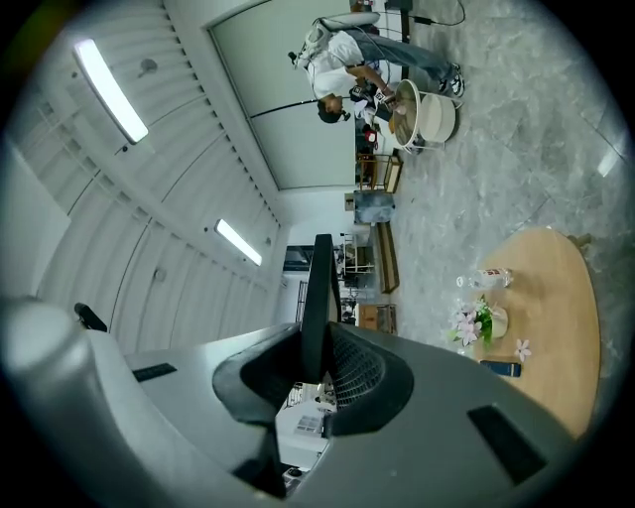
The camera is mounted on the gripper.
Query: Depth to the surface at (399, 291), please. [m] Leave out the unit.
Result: 2.525
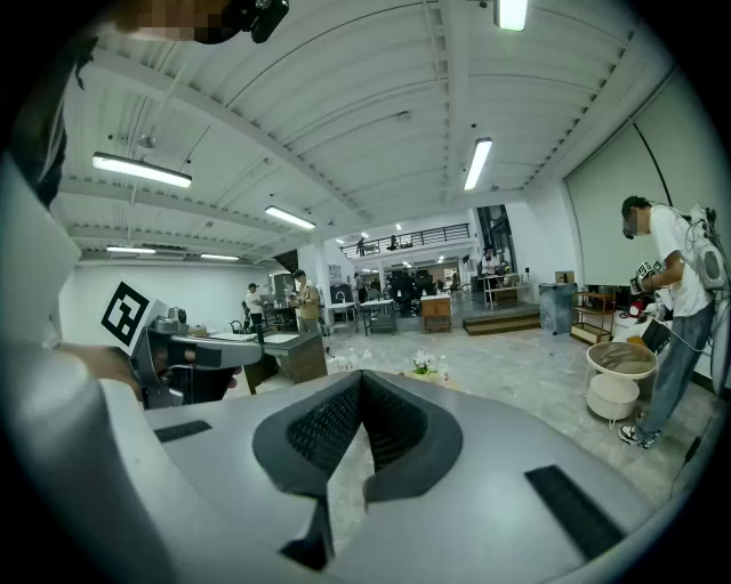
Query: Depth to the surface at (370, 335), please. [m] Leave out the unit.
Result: 4.005
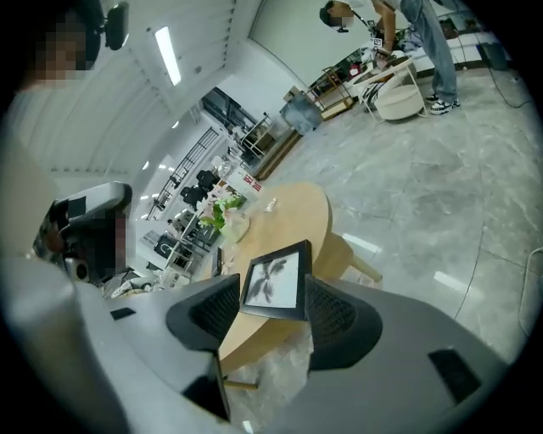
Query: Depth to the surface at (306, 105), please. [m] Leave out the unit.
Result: 2.134
